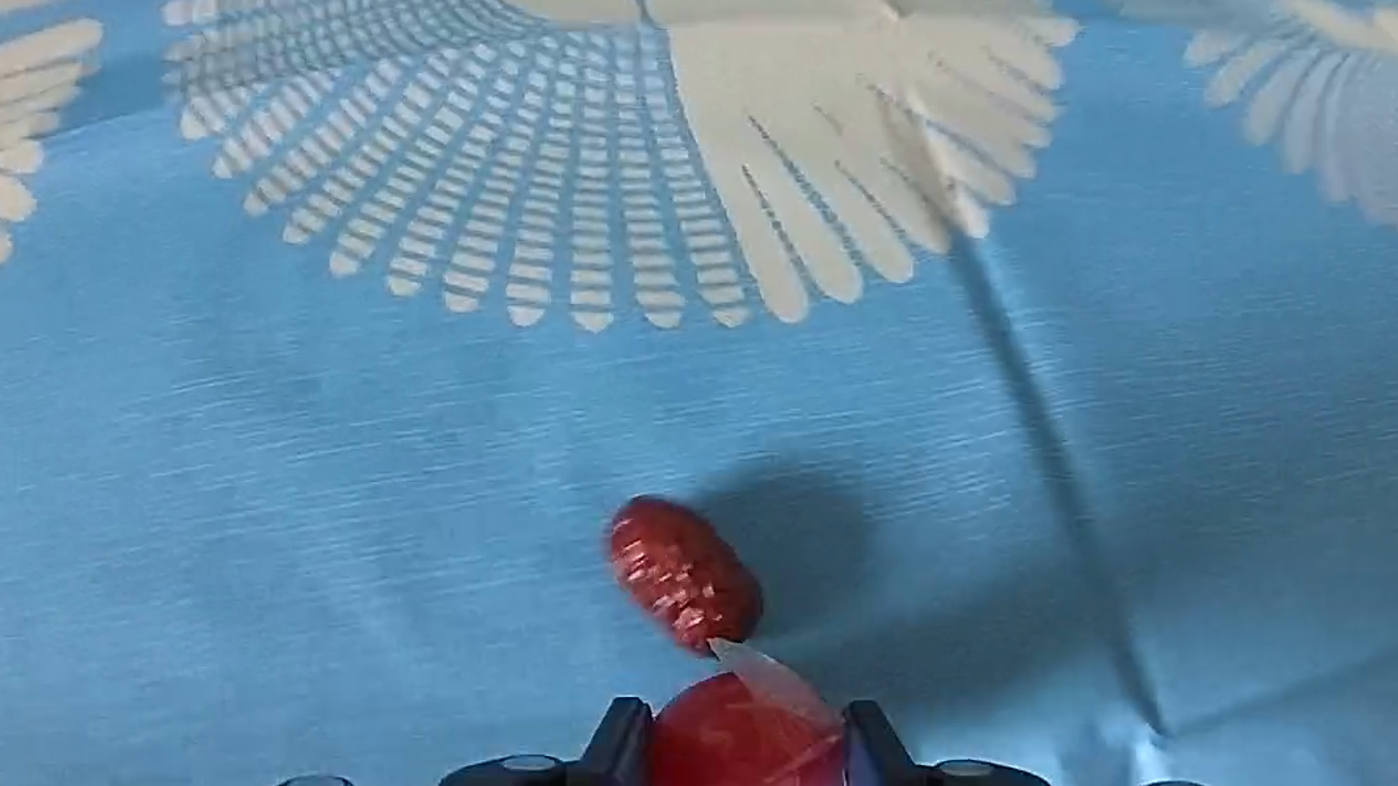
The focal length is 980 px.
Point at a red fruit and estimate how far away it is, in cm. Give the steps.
Location: (681, 573)
Edge pixels: (645, 612), (720, 537)
Apparent size = sqrt((720 - 645)**2 + (612 - 537)**2) = 106 px
Physical size ~ 1.9 cm
Depth = focal length * physical size / apparent size = 980 * 1.9 / 106 = 17.6 cm
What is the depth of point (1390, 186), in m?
0.274
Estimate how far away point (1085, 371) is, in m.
0.218
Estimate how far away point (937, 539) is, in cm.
19.6
